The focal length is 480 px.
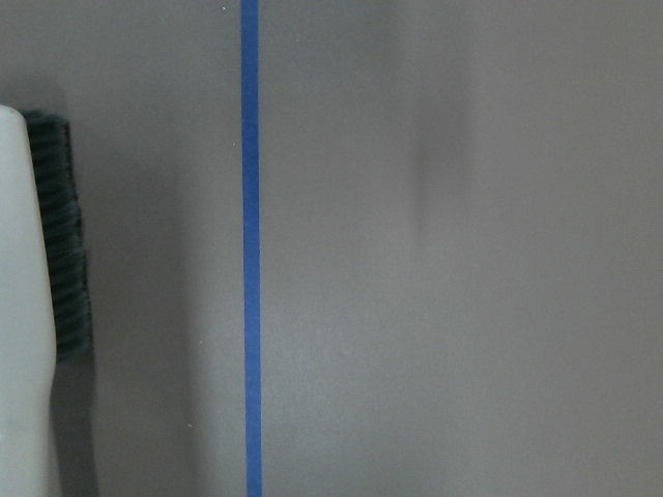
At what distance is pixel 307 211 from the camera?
0.295 m

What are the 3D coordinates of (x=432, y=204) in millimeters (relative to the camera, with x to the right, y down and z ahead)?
(63, -27, 300)

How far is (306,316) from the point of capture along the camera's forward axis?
0.305 m

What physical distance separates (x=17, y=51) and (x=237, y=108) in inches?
5.03

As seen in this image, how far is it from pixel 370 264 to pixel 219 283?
0.095 m

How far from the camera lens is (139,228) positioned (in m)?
0.290

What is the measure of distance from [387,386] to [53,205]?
23.2cm

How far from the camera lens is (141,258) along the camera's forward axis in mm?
293

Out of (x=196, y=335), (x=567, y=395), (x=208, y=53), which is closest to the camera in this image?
(x=208, y=53)

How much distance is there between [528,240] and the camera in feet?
1.010

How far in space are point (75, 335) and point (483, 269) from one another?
255mm

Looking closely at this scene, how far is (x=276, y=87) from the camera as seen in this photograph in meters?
0.284

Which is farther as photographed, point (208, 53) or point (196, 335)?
point (196, 335)

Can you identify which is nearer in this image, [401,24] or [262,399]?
[401,24]

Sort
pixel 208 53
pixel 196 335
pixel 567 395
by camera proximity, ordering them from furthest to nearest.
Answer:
pixel 567 395 → pixel 196 335 → pixel 208 53

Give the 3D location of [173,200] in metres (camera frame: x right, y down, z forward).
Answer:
(-0.096, -0.028, 0.289)

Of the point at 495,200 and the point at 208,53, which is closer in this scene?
the point at 208,53

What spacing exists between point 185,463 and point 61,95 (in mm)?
241

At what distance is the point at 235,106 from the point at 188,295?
0.392 ft

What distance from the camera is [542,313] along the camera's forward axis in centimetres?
31.6

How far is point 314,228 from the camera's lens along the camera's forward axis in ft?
0.975

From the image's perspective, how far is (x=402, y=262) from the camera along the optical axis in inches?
11.98

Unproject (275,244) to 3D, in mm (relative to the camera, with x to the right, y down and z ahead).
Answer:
(-35, -1, 297)
